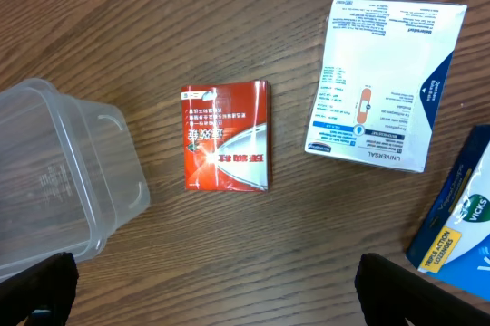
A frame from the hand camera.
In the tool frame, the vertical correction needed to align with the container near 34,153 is 5.8 cm down.
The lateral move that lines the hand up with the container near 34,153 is 20.3 cm to the left.
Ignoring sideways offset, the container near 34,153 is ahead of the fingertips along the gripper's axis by 23.2 cm.
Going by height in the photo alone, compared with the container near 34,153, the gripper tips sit lower.
